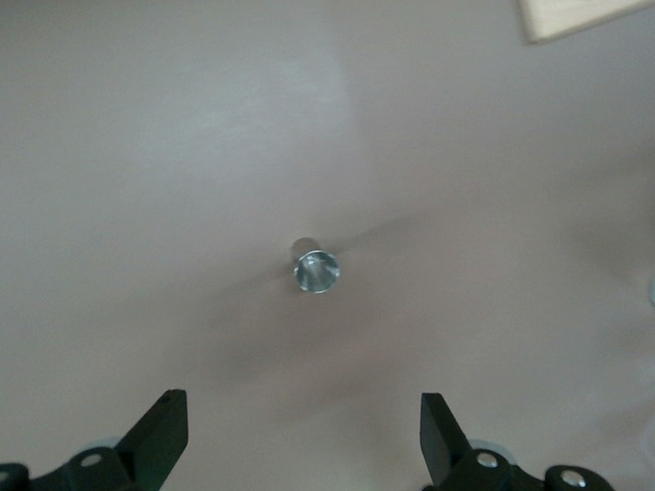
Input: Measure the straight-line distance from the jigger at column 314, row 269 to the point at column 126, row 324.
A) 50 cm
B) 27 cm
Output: B)
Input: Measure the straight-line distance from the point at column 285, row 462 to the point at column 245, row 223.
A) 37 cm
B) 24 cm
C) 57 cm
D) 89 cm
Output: A)
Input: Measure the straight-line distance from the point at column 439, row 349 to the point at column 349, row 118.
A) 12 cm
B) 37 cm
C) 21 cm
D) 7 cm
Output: B)
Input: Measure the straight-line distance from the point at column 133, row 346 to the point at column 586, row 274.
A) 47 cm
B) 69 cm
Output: B)
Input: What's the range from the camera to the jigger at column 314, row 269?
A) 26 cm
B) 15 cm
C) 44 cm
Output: C)
